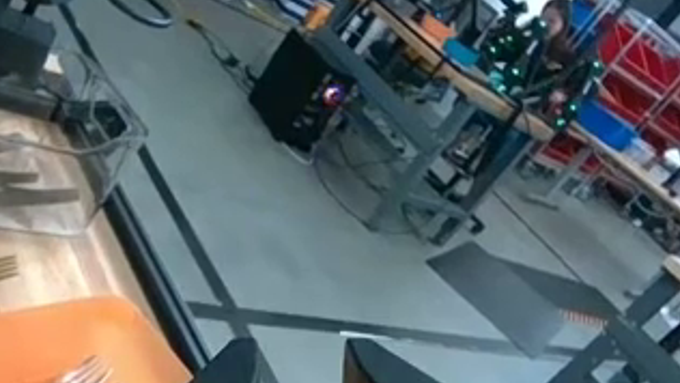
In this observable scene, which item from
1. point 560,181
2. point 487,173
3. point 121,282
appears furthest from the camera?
point 560,181

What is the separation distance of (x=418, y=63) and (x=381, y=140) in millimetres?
643

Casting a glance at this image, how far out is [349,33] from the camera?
4176mm

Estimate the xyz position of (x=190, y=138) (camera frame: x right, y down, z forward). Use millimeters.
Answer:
(-731, -254, 3368)

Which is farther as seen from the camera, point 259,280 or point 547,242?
point 547,242

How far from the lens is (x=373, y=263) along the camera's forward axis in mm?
3372

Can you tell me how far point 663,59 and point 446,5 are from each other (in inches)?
104.09

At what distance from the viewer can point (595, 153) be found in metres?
6.389

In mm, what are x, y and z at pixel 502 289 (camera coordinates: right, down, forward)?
(909, 565, 4087)

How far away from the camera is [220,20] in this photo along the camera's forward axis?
17.029ft

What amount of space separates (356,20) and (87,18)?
5.028ft

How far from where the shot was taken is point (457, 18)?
12.508ft

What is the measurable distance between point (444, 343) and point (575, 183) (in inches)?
155.22

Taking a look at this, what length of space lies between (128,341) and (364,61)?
3.686m

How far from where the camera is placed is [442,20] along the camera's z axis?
382.0cm

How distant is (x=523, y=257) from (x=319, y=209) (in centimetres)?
195.6

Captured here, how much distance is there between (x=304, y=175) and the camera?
3796mm

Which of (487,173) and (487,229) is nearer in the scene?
(487,173)

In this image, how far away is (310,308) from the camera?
268.4 cm

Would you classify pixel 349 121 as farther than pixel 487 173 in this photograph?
Yes

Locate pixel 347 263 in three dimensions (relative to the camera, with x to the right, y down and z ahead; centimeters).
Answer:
(2.5, 33.3, 321.4)

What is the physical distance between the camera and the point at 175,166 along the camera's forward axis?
3019mm

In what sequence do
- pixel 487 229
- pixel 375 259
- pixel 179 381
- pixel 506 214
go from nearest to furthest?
pixel 179 381, pixel 375 259, pixel 487 229, pixel 506 214
